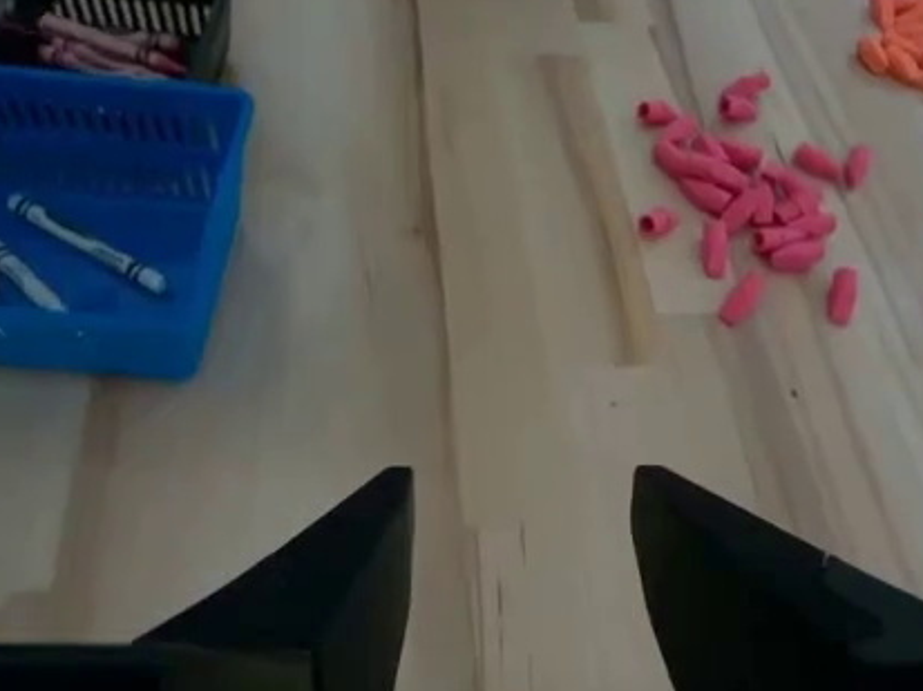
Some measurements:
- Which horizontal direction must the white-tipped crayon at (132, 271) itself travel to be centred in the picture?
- right
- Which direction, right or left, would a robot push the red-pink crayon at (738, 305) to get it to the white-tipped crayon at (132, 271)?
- left
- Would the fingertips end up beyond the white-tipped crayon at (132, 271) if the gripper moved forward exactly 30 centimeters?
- yes
